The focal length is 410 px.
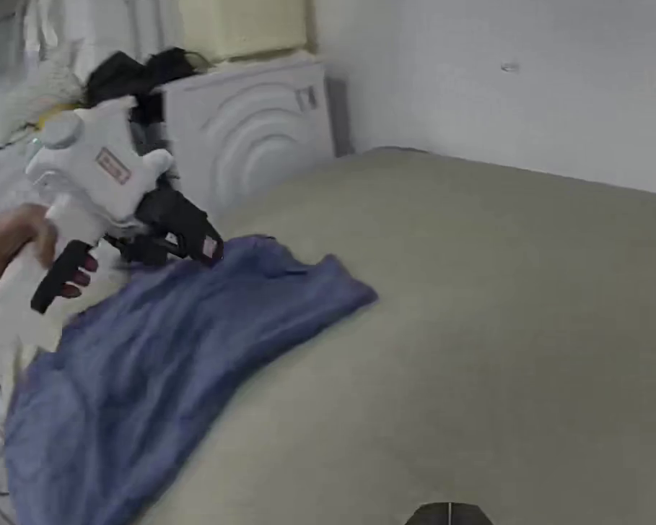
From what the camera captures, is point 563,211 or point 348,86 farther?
point 348,86

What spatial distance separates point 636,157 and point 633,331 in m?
0.695

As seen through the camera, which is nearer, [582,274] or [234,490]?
[234,490]

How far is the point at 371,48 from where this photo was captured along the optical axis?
1.286m

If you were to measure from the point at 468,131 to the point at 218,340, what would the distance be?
0.978 m

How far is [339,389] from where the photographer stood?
14.12 inches

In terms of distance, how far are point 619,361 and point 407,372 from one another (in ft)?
0.661

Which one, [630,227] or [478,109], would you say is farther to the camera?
[478,109]

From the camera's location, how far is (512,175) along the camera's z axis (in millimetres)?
896

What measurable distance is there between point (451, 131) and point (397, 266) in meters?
0.794

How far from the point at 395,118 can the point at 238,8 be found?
65.1 centimetres

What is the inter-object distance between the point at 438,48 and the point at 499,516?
1214 millimetres

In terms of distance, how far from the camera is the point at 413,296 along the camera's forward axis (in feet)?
1.545

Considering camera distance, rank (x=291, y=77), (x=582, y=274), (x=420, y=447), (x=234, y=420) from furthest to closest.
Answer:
(x=291, y=77) > (x=582, y=274) > (x=234, y=420) > (x=420, y=447)

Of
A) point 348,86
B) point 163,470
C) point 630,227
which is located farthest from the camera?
point 348,86

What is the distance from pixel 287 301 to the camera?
1.623 feet

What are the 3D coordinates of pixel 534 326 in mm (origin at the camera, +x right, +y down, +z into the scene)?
(207, 62, 373)

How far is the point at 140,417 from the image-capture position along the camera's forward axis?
380 millimetres

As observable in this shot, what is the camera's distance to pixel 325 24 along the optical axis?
1.393 m

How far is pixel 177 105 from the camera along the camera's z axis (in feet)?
3.347

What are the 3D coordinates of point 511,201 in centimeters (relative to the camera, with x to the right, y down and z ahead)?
(33.9, -12.5, 72.2)

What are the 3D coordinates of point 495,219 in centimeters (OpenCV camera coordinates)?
(27.5, -7.9, 64.8)

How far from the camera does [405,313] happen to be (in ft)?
1.452
